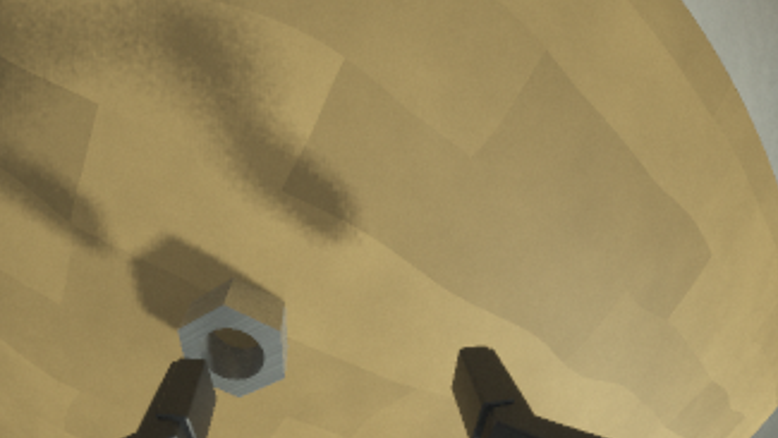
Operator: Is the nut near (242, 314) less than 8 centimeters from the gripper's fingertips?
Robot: Yes.
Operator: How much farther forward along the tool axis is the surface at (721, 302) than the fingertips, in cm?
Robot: 3.3 centimeters.
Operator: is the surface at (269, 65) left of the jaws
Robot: Yes.
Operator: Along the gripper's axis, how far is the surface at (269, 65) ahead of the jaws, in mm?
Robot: 35 millimeters.
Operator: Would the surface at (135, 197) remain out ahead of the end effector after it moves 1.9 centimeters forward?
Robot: Yes.
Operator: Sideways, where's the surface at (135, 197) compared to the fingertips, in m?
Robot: 0.060 meters left.
